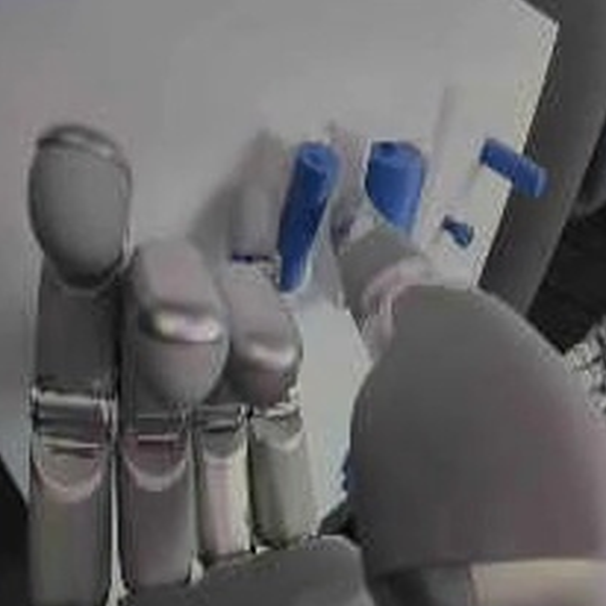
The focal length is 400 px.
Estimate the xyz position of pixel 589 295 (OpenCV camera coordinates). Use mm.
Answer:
(1432, -37, 1657)

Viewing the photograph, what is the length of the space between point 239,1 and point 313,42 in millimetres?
32

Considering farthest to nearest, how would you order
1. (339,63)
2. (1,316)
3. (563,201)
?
(563,201) > (339,63) > (1,316)

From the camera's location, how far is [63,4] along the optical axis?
0.075m

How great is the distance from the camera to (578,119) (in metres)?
0.397

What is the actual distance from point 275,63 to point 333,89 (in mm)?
29

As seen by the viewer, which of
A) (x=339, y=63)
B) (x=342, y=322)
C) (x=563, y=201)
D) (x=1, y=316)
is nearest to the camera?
(x=1, y=316)

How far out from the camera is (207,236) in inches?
5.43

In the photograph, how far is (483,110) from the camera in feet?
0.724

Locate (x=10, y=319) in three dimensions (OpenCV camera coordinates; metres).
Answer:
(-0.089, 0.003, 0.100)

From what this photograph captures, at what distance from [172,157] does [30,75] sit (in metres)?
0.047

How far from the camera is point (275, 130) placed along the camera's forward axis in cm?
13.5

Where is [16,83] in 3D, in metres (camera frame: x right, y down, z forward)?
(-0.070, -0.043, 0.076)

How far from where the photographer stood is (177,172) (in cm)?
11.9

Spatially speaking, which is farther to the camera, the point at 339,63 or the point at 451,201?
the point at 451,201

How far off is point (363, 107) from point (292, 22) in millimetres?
49

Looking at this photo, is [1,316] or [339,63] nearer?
[1,316]

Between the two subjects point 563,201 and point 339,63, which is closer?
point 339,63

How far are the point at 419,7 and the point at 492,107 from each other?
4.27 inches

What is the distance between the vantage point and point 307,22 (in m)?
0.121

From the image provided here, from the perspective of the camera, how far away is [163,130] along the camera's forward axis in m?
0.109

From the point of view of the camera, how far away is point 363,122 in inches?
6.32

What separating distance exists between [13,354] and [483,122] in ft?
0.867
